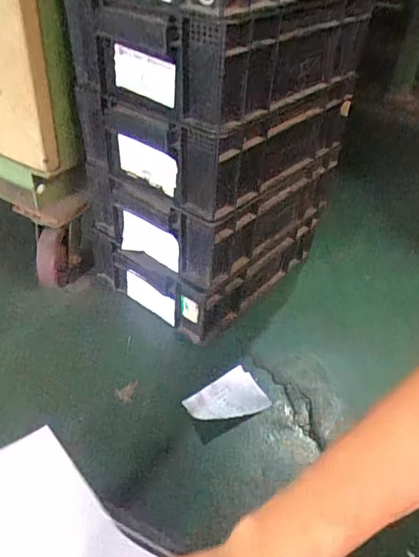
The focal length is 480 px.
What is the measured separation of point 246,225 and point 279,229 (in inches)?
3.69

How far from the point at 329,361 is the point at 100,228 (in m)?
0.424

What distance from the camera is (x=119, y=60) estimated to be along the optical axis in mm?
554

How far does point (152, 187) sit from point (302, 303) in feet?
1.332

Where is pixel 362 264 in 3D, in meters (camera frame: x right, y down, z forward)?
(0.294, -0.026, 0.914)

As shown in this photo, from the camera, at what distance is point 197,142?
52.7cm

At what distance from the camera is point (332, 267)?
929mm

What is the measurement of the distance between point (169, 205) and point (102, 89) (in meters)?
0.163

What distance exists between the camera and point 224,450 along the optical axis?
0.599 meters

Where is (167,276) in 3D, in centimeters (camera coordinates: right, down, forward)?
(-6.1, -0.3, 69.7)

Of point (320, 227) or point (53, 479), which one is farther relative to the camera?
point (320, 227)

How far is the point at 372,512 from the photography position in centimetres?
29.1

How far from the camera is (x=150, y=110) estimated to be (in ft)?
1.829

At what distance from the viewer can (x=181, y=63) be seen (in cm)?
50.4

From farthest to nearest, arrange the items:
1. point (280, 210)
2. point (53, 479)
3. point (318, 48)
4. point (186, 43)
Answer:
point (280, 210) > point (318, 48) > point (186, 43) > point (53, 479)

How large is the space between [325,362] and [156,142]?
438mm

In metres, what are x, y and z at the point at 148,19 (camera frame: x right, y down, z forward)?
(-0.062, -0.261, 0.486)

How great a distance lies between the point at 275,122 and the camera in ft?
1.923

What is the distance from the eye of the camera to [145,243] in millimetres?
677

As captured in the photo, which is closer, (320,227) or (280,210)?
(280,210)

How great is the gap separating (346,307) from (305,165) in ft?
1.072

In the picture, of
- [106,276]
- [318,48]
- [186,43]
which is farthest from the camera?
[106,276]

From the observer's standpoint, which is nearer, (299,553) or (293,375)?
(299,553)
